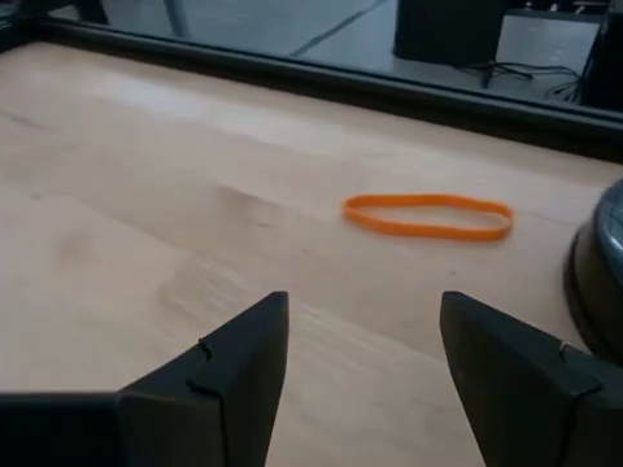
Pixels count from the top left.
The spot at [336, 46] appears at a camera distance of 263.2 centimeters.
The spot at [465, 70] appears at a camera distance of 225.6 centimeters.
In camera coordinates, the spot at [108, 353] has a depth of 16.1 centimeters.
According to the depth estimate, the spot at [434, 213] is 20.4 centimeters from the camera.
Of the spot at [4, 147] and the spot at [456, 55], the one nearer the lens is the spot at [4, 147].
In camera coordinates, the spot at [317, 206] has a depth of 21.4 centimeters.
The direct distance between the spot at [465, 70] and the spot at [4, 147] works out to 237.7 centimeters.
